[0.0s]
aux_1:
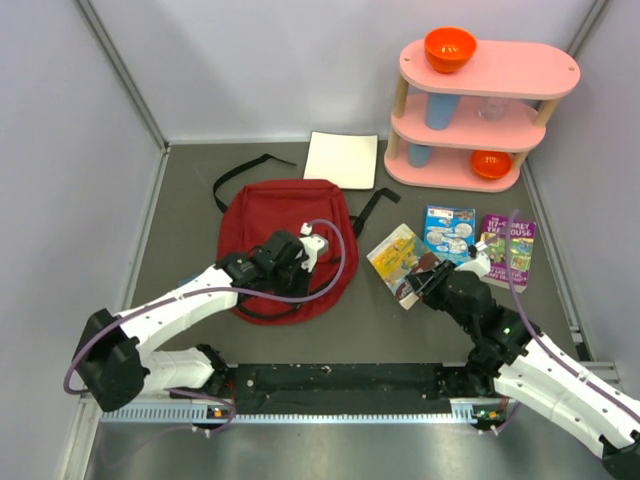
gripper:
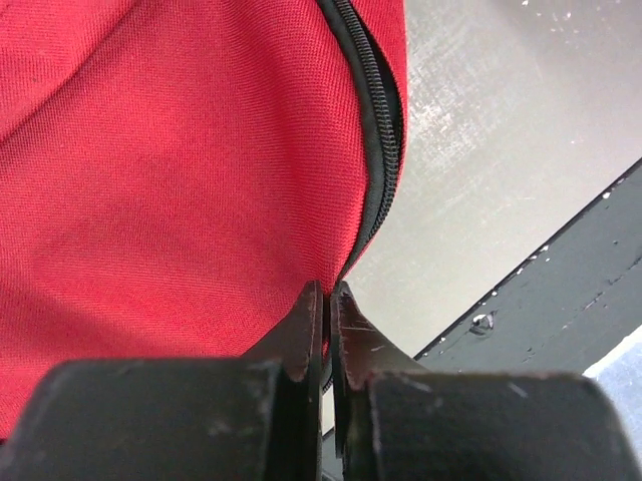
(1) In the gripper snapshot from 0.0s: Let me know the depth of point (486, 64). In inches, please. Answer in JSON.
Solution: {"estimate_in": 9}
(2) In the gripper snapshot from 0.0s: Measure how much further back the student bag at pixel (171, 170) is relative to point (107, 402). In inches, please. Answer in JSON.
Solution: {"estimate_in": 6}
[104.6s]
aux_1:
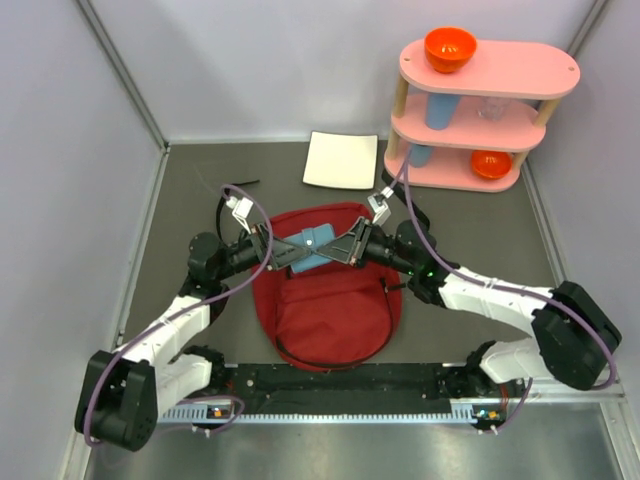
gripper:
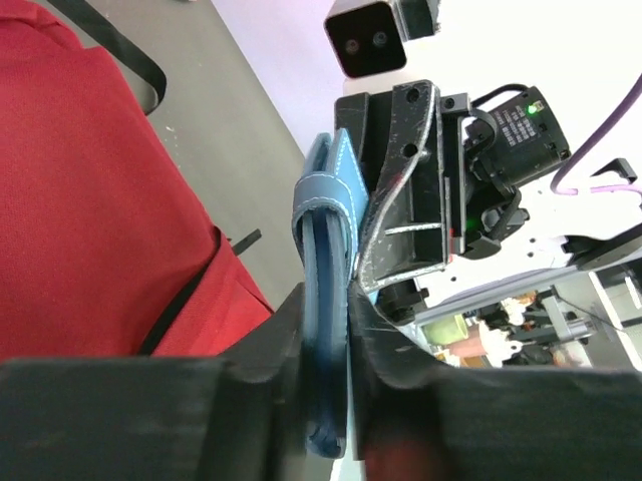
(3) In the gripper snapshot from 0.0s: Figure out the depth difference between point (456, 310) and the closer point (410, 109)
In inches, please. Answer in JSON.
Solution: {"estimate_in": 2}
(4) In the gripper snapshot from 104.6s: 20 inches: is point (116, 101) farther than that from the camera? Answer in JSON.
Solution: {"estimate": false}
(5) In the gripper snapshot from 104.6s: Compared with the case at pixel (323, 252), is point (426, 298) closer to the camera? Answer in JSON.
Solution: {"estimate": false}
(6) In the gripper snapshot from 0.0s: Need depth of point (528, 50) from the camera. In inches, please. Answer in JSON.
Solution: {"estimate_in": 9}
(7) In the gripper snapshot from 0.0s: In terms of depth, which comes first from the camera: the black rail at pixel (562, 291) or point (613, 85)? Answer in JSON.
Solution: {"estimate": "point (613, 85)"}
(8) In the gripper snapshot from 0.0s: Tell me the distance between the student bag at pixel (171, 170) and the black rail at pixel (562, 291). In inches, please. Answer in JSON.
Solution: {"estimate_in": 11}
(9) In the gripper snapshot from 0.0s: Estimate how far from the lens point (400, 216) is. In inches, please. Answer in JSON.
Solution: {"estimate_in": 9}
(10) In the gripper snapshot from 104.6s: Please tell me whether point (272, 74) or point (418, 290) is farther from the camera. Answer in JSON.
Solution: {"estimate": "point (272, 74)"}
